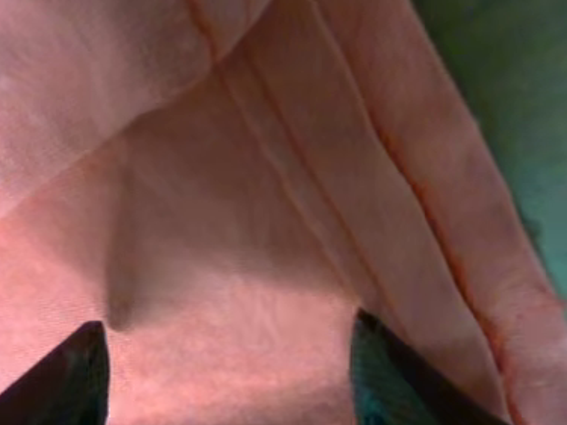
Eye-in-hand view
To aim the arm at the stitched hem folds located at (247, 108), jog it 0.3 cm right and 4.8 cm up.
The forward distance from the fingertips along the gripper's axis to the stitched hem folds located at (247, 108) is 0.6 cm.
